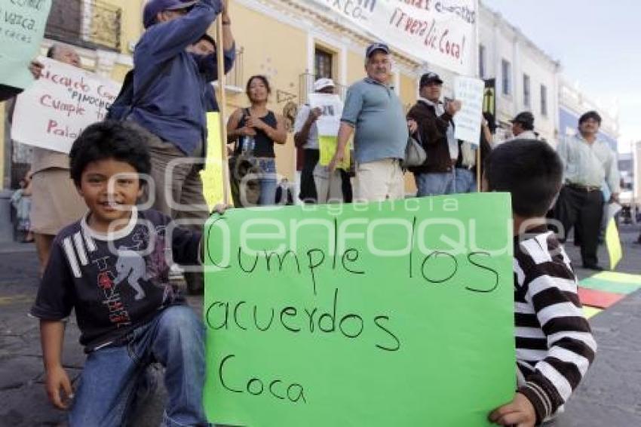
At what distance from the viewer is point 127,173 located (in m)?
1.70

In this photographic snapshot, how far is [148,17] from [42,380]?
1.57m

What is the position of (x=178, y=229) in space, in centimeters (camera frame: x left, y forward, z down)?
(46, 182, 5)

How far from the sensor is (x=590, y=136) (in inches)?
220

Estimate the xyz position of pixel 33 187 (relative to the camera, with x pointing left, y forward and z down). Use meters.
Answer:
(1.56, 3.06, -0.14)

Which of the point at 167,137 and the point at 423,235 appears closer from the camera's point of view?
the point at 423,235

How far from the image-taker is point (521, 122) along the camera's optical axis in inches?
230

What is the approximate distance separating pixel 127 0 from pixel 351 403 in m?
12.5

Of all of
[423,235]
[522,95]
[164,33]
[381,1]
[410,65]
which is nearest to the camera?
[423,235]

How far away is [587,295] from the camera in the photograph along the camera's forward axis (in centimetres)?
395

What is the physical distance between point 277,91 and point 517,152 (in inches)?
553

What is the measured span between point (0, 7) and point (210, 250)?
1.62 metres

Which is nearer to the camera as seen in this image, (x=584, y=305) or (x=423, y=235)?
(x=423, y=235)

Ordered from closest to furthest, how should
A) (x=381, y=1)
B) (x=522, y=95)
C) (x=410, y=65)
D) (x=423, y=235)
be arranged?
1. (x=423, y=235)
2. (x=381, y=1)
3. (x=410, y=65)
4. (x=522, y=95)

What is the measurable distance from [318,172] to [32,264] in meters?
3.34

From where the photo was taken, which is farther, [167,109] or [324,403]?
[167,109]

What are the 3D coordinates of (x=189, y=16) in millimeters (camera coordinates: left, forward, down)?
(510, 2195, -766)

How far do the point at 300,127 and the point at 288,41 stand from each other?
11.3 m

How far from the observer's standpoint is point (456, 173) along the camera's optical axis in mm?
5414

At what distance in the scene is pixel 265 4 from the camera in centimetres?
1465

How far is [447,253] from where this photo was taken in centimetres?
139

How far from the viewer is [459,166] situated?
5.46 metres

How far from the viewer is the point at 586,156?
555 centimetres
